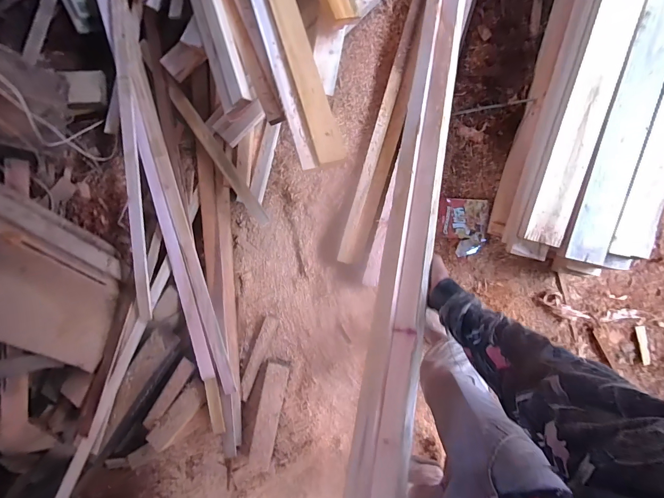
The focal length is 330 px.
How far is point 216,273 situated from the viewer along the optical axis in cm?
121.3

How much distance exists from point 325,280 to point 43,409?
121.6 centimetres

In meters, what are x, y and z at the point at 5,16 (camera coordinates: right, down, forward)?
(-1.134, -0.807, 1.127)

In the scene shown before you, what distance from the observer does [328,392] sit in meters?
1.271

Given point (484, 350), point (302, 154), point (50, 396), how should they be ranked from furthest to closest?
1. point (50, 396)
2. point (302, 154)
3. point (484, 350)

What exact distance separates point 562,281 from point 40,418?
6.508 feet

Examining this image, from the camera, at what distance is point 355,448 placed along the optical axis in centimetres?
55.8

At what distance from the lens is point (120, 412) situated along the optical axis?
1170mm

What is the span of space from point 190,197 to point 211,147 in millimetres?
202

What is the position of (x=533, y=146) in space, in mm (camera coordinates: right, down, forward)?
(589, -300, 948)

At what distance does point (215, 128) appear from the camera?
1.130m

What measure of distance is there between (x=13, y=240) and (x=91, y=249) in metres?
0.204

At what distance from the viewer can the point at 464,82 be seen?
1084 millimetres

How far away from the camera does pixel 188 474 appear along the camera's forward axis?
53.57 inches

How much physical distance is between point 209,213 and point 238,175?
0.195 m

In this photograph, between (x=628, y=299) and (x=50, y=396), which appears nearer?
(x=628, y=299)

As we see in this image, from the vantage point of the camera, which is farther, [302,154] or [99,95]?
[99,95]

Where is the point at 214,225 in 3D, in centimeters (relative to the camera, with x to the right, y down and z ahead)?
(-44.0, -8.8, 121.4)

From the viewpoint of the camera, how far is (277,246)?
126.8cm

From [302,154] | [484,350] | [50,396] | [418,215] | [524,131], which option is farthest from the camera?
[50,396]

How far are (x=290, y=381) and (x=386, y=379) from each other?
811 millimetres

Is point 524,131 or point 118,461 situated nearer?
point 524,131

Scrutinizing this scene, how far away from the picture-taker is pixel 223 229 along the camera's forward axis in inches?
48.05
